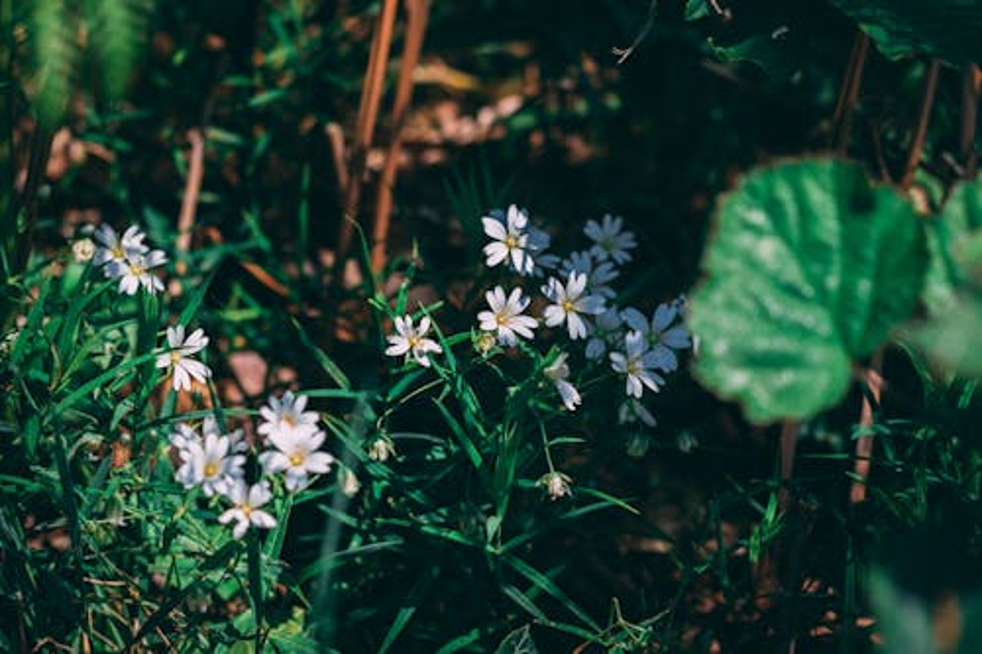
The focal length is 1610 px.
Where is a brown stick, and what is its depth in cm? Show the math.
Pixel: (189, 205)
Edge pixels: (175, 293), (199, 128)
Size in the image = sqrt((199 - 175)^2 + (293 - 128)^2) = 167 px
Physical size ≈ 7.0 cm
Depth = focal length * physical size / size in the image = 1610 * 7.0 / 167 = 67.5 cm
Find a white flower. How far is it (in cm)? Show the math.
Pixel: (297, 456)
Edge pixels: (260, 462), (332, 456)
Size in the image = sqrt((332 - 260)^2 + (462 - 456)^2) = 72 px
Physical size ≈ 2.3 cm
Depth = focal length * physical size / size in the image = 1610 * 2.3 / 72 = 51.4 cm
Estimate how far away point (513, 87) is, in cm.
82.9
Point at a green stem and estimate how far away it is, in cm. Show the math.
Pixel: (256, 586)
Edge pixels: (254, 529), (260, 653)
Size in the image = sqrt((260 - 254)^2 + (653 - 529)^2) = 124 px
Physical size ≈ 3.9 cm
Depth = focal length * physical size / size in the image = 1610 * 3.9 / 124 = 50.6 cm
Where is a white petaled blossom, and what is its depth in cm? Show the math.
Pixel: (209, 458)
Edge pixels: (173, 433), (240, 478)
Size in the image = sqrt((240 - 173)^2 + (478 - 433)^2) = 81 px
Physical size ≈ 2.5 cm
Depth = focal length * physical size / size in the image = 1610 * 2.5 / 81 = 49.7 cm
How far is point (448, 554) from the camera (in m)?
0.563
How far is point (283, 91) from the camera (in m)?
0.706
